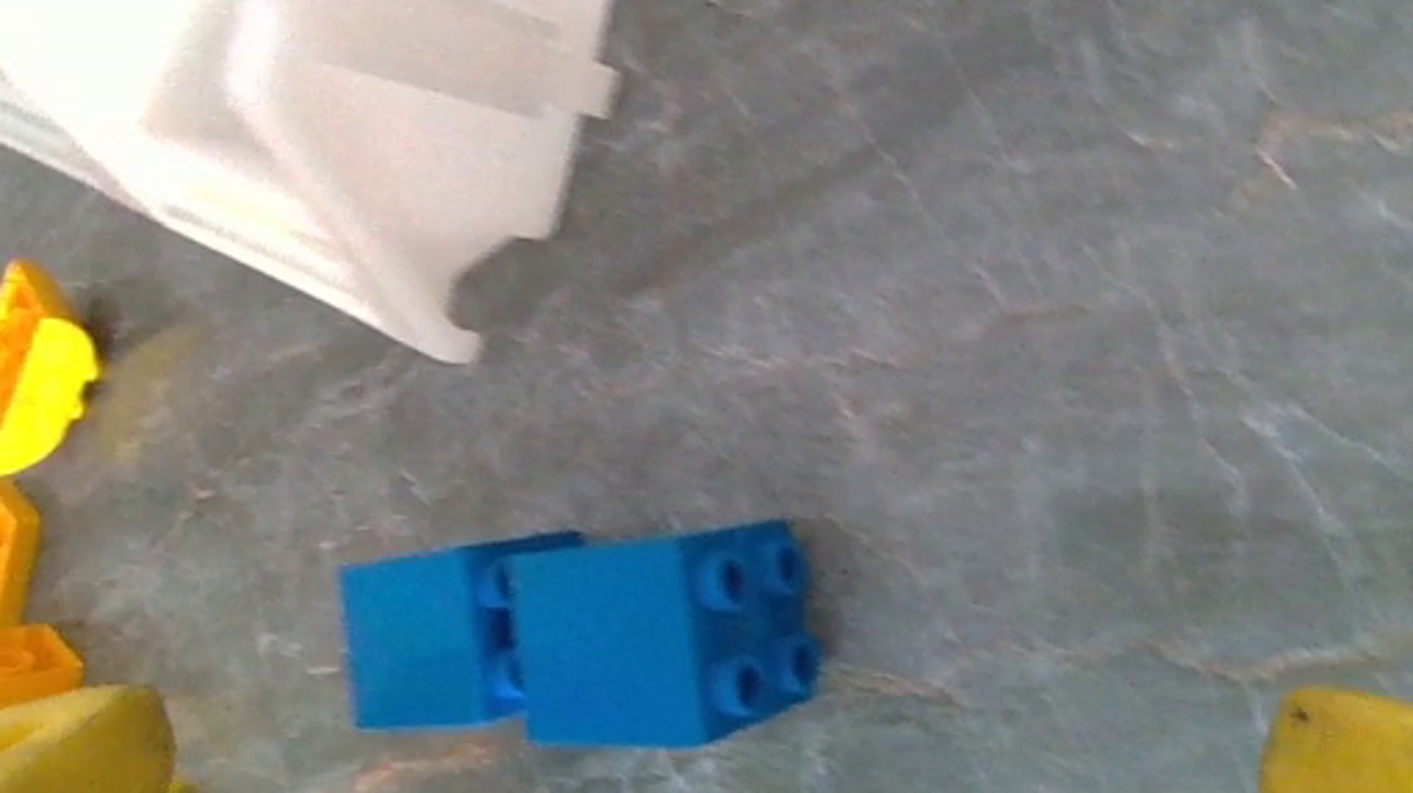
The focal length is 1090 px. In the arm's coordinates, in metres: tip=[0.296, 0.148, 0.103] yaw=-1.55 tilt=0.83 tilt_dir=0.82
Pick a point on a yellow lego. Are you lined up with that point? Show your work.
Yellow lego: at (34, 361)
Going straight down, the gripper lands at: (1075, 608)
Offset right in the image: about -0.307 m
Offset up in the image: about 0.046 m
Image right, in the arm's axes = (cos(yaw), sin(yaw)) = (cos(-1.55), sin(-1.55)) = (0.021, -1.000)
Image up, in the arm's axes = (-sin(yaw), cos(yaw)) = (1.000, 0.021)
Move = offset right * image right + offset up * image up = -0.307 * (0.021, -1.000) + 0.046 * (1.000, 0.021) = (0.040, 0.308) m
Goal = tip + move = (0.296, 0.148) + (0.040, 0.308) = (0.336, 0.456) m
Distance to move = sqrt(0.040^2 + 0.308^2) = 0.311 m
Lined up (within 0.02 m)? 0.311 >= 0.02, so no
